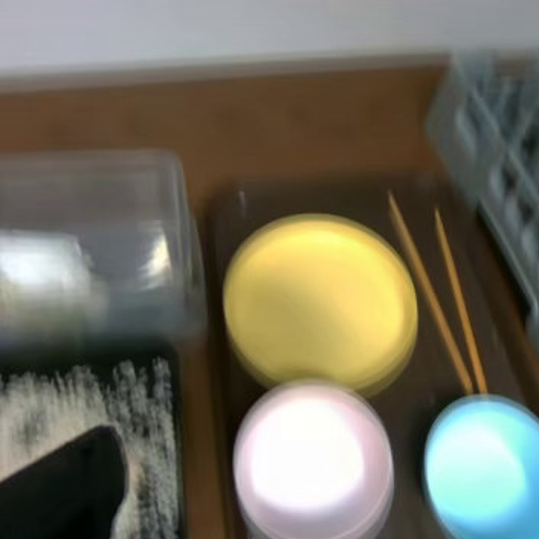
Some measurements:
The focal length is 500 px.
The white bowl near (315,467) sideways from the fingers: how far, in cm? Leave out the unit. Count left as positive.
1.5
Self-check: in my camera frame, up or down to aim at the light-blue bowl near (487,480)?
down
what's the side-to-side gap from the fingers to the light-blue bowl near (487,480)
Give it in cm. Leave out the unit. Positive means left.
-13.4
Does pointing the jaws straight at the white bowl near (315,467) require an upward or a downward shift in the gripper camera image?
down
